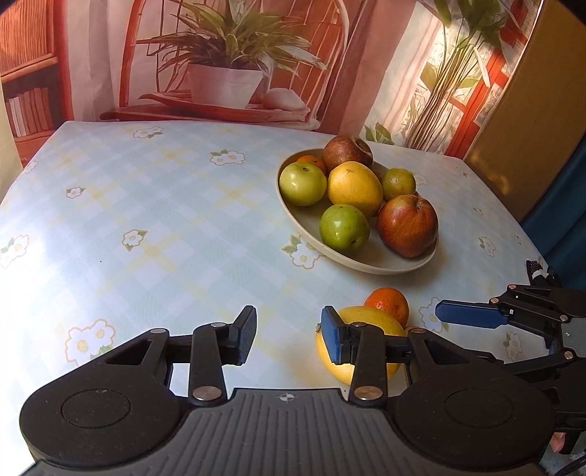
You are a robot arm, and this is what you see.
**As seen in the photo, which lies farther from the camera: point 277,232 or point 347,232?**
point 277,232

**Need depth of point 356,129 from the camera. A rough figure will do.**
59 centimeters

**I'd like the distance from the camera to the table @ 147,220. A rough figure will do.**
24 centimeters

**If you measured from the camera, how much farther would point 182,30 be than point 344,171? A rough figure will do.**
7 centimeters

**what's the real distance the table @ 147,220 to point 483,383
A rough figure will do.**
27 centimeters

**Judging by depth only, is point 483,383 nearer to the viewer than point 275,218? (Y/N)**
Y

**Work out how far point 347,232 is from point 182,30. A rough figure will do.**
44 centimeters

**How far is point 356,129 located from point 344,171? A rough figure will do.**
40 centimeters

